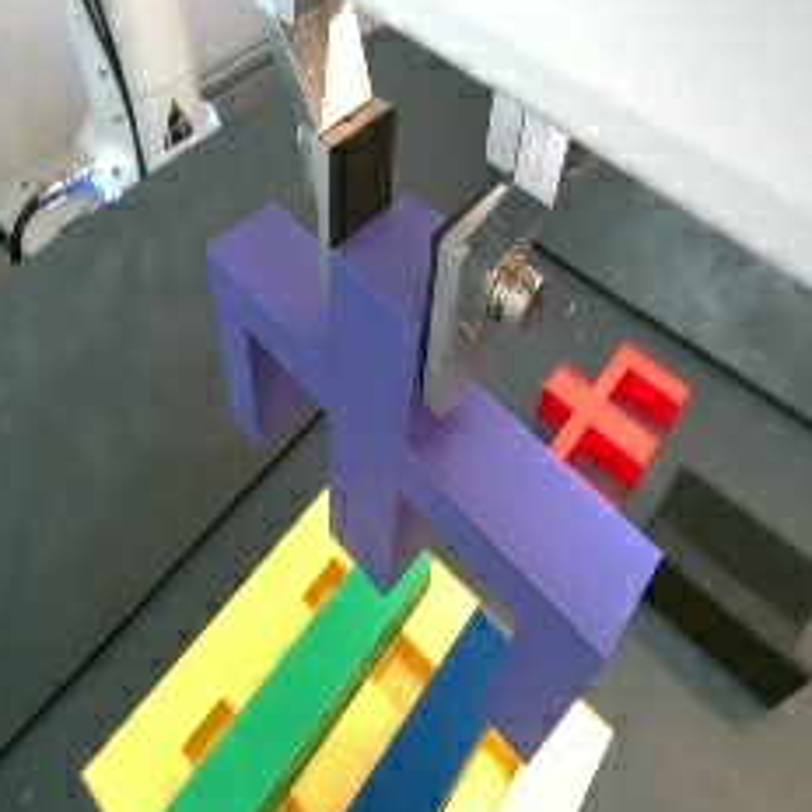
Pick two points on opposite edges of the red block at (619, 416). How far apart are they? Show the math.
Actual span ≈ 11.4 cm
Edges: (550, 375), (658, 439)
Apparent span = sqrt((658 - 550)^2 + (439 - 375)^2) = 126 px
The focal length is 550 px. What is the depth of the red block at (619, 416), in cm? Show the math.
Depth = focal length * actual span / apparent span = 550 * 11.4 / 126 = 49.8 cm
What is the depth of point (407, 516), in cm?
18.8
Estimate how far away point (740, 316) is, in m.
0.54
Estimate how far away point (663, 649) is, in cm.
41.6
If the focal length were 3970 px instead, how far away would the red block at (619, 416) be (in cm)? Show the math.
Depth = focal length * actual span / apparent span = 3970 * 11.4 / 126 = 359.2 cm
